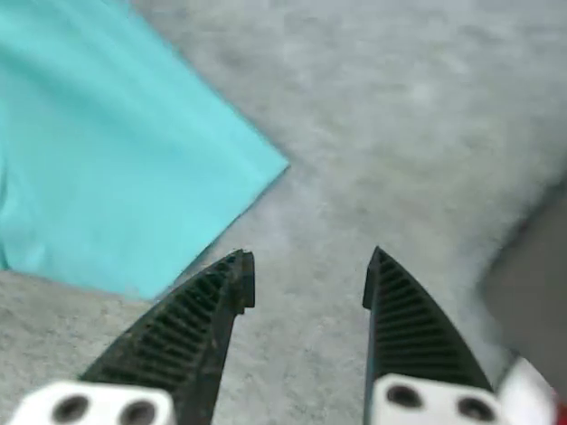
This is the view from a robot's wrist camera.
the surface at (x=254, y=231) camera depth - 17.7 cm
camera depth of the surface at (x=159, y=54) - 14.9 cm
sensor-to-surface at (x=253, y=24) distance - 14.5 cm
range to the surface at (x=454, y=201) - 17.1 cm
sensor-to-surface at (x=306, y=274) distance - 18.6 cm
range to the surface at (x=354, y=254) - 18.1 cm
